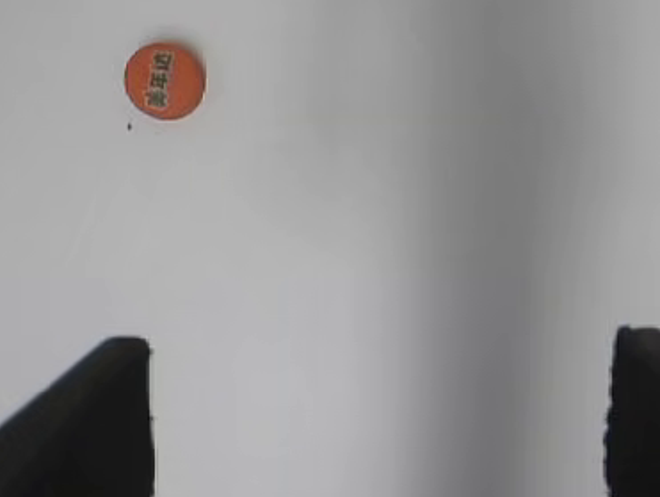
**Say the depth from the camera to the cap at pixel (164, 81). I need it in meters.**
Looks like 0.331 meters.

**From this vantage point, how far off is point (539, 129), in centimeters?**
Close to 34.1 centimeters.

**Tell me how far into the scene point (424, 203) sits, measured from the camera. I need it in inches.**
Approximately 13.7 inches.

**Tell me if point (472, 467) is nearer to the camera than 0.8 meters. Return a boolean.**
True

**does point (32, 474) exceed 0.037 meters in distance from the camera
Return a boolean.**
True

